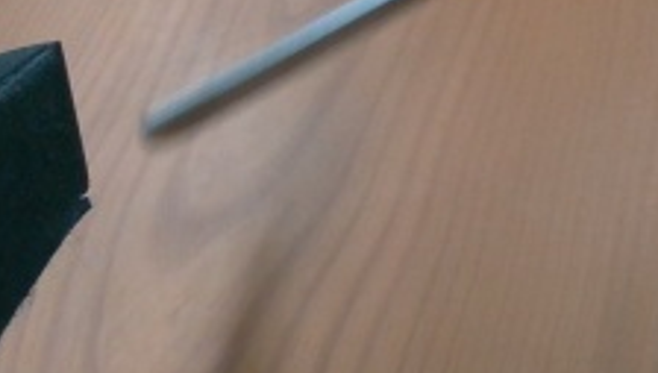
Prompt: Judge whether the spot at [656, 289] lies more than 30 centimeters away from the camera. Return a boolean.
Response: False

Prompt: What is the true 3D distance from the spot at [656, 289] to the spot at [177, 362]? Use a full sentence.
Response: The 3D distance between the spot at [656, 289] and the spot at [177, 362] comes to 13.5 centimeters.

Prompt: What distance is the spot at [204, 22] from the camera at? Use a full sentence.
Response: In camera coordinates, the spot at [204, 22] has a depth of 19.6 centimeters.

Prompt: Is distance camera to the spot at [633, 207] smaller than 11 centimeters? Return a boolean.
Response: False

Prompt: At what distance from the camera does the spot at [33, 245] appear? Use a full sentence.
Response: As far as I can tell, the spot at [33, 245] is 7.9 centimeters from the camera.

